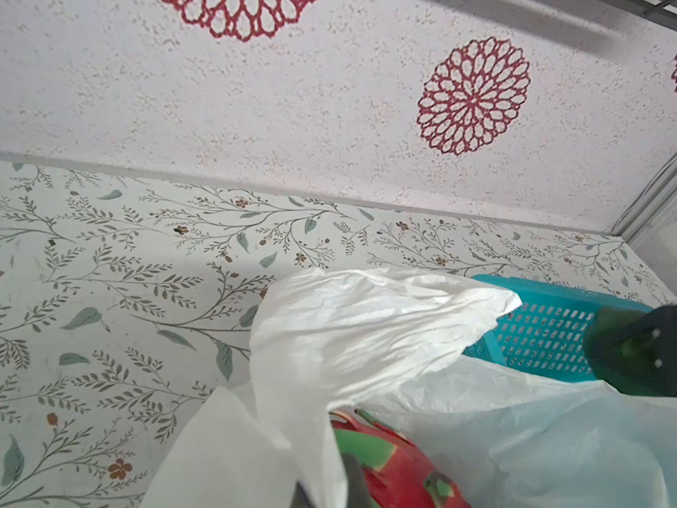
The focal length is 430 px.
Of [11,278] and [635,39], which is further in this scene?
[635,39]

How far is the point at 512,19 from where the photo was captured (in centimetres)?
55.0

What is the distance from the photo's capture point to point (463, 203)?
0.746 meters

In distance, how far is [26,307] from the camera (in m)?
0.373

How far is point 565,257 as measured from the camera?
2.357 ft

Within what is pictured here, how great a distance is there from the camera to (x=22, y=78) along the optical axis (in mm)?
465

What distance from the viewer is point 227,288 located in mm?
455

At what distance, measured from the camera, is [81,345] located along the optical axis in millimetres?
365

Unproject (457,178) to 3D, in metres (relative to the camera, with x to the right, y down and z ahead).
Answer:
(0.197, -0.120, 0.709)

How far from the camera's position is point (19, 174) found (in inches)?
18.67

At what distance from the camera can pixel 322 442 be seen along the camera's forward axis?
0.312 ft

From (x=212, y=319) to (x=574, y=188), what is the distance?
689 mm

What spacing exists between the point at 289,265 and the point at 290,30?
0.860 ft

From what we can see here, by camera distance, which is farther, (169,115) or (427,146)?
(427,146)

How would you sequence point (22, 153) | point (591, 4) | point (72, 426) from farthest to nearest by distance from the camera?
point (591, 4), point (22, 153), point (72, 426)

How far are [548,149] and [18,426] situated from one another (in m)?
0.760

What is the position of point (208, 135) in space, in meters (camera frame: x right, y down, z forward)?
(-0.174, -0.149, 0.560)

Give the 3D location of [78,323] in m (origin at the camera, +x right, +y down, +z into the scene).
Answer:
(-0.231, 0.057, 0.378)

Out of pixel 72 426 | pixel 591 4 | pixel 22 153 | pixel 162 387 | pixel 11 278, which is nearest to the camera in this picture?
pixel 72 426

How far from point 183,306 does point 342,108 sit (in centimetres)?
32.5

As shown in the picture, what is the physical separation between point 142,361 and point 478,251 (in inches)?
18.99
